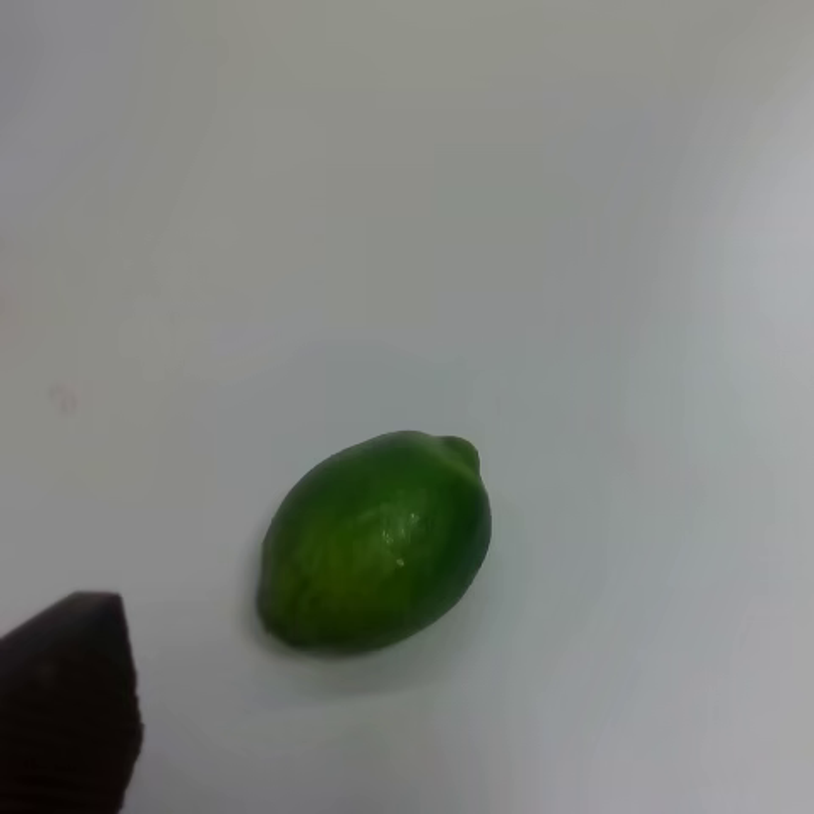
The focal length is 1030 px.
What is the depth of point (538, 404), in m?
0.437
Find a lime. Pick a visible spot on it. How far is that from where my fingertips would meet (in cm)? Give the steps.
Where the fingertips would meet: pixel (567, 665), depth ≈ 12.0 cm
Lime: pixel (377, 540), depth ≈ 33.5 cm
Ahead = object depth − fingertip depth = 33.5 − 12.0 = 21.5 cm
Right of the fingertips ≈ -5.7 cm
Down from the fingertips ≈ 1.3 cm
Total distance = √(ahead² + right² + down²) = √(21.5² + (-5.7)² + 1.3²) = 22.3 cm
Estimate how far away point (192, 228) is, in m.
0.488
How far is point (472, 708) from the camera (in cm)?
36.8
